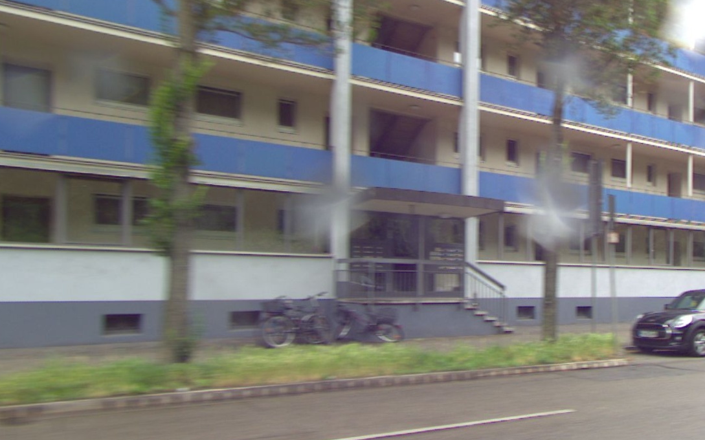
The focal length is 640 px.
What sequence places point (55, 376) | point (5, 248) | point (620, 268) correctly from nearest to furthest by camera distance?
point (55, 376) < point (5, 248) < point (620, 268)

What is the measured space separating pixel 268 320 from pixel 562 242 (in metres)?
11.7

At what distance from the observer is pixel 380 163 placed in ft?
53.5

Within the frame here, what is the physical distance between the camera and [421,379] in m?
9.60

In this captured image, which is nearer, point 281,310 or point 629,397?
point 629,397

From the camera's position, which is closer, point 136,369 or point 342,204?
point 136,369

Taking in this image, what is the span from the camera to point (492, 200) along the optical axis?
51.3ft

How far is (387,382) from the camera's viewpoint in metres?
9.40

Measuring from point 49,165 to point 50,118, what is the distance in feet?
2.84

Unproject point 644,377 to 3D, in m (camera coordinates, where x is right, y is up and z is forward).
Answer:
(4.39, -2.27, 8.97)

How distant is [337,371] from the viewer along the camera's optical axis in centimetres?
970

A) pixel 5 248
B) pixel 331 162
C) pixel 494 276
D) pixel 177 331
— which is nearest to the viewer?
pixel 177 331

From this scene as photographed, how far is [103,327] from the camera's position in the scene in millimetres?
13425

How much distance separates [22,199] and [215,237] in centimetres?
386

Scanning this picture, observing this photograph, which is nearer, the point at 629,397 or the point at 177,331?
the point at 629,397

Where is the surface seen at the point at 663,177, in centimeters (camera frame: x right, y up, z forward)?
(1198, 163, 2335)

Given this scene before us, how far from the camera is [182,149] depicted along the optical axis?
30.8 ft

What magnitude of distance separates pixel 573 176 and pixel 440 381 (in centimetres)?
1392

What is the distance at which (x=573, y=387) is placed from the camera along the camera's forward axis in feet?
27.1

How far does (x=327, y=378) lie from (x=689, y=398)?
4.93 m

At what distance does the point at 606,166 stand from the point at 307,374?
16.4m

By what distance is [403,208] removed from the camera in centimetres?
1618

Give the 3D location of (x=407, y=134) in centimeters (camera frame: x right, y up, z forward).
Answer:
(171, 250, 1959)
